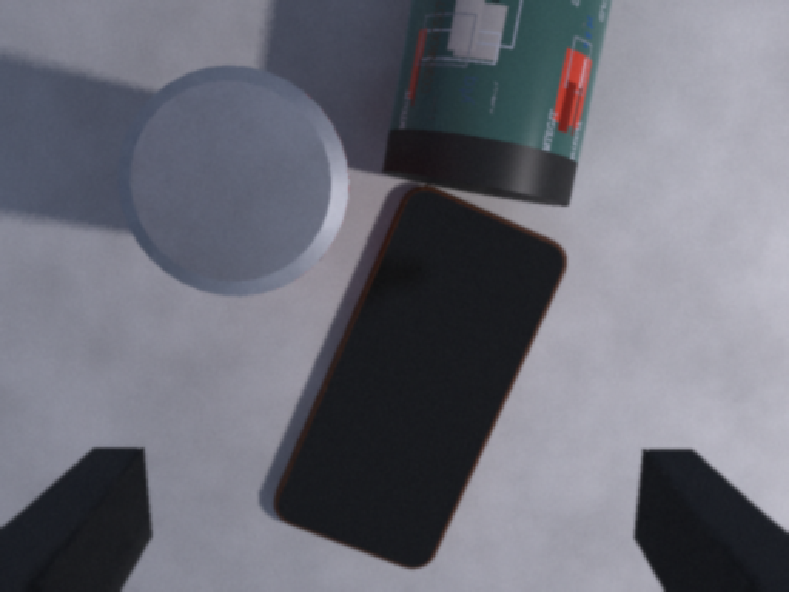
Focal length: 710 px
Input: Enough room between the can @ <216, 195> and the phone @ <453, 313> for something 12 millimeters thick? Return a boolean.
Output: true
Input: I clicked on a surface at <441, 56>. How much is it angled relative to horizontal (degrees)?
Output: approx. 43°
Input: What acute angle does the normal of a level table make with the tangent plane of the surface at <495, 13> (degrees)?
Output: approx. 73°
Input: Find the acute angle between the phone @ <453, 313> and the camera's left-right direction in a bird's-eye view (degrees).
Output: approx. 66°
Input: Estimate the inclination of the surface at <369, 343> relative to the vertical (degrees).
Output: approx. 90°
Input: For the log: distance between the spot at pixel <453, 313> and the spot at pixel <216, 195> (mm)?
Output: approx. 154 millimeters
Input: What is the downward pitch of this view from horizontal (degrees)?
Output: approx. 81°
